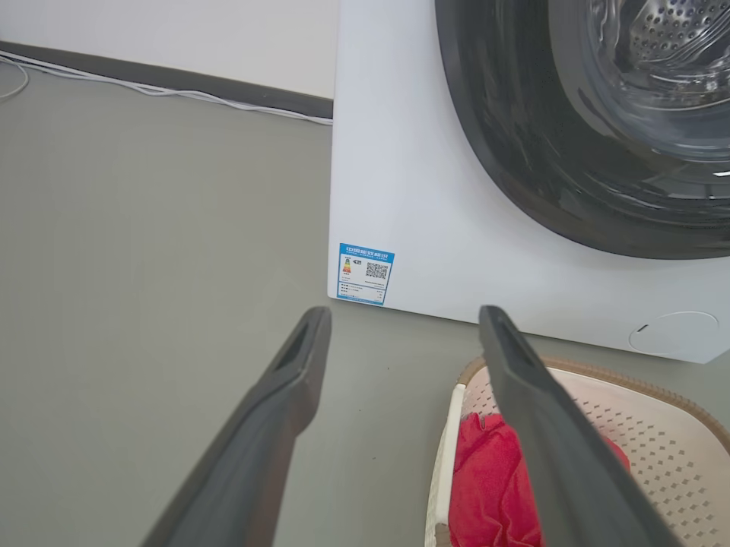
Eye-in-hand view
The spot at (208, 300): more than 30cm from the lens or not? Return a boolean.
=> true
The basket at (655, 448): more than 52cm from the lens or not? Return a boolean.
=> false
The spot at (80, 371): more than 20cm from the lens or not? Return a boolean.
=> true
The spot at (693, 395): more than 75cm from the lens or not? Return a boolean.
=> false
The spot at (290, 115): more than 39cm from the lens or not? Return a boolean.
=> true
